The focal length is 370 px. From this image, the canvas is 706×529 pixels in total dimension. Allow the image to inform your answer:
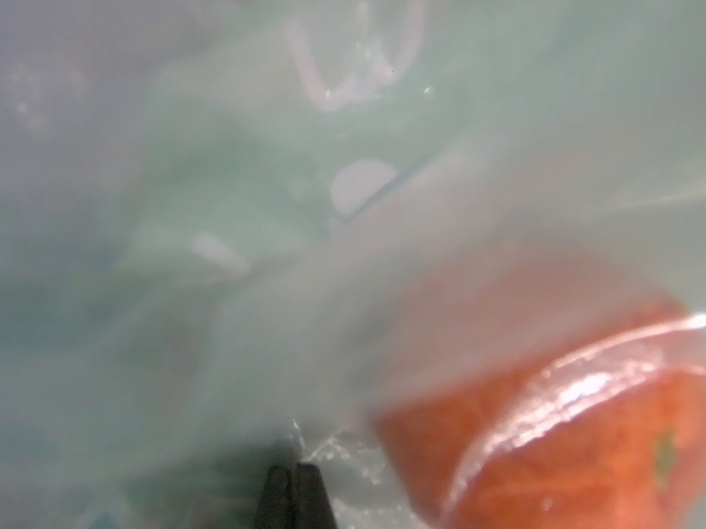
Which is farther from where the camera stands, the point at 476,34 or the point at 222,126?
the point at 476,34

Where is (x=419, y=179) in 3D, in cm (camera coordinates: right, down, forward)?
(1.6, -2.0, 9.9)

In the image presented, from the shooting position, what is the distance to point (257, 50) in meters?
0.079

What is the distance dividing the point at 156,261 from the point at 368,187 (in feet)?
0.170

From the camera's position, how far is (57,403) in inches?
2.76

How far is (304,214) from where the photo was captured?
8.8cm

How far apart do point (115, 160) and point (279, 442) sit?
0.072 meters

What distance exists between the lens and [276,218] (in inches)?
3.35

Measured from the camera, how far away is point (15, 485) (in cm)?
6.7

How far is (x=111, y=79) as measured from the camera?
0.068 m

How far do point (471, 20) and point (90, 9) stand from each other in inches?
3.42

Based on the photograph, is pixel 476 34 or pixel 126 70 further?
pixel 476 34

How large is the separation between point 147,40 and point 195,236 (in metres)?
0.038

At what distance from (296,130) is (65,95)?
1.85 inches

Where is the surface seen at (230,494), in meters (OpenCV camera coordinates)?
(-0.030, 0.053, 0.088)

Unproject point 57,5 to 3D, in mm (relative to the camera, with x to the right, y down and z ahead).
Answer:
(-57, -47, 64)

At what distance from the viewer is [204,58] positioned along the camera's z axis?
0.075m

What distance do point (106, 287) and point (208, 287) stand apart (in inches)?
0.83

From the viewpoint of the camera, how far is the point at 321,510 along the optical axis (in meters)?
0.073

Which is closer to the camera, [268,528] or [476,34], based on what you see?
[268,528]

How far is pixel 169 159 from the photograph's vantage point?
0.242ft
